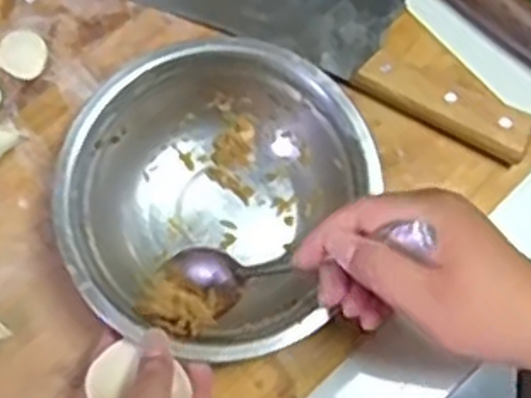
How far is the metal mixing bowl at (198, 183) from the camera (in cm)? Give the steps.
Edge pixels: (49, 190), (383, 188)
Actual size ≈ 19.1 cm
Apparent size = √((383 − 49)² + (190 − 188)²) = 334 px
Focal length ≈ 960 px
Distance = focal length × actual size / apparent size = 960 × 19.1 / 334 = 54.9 cm
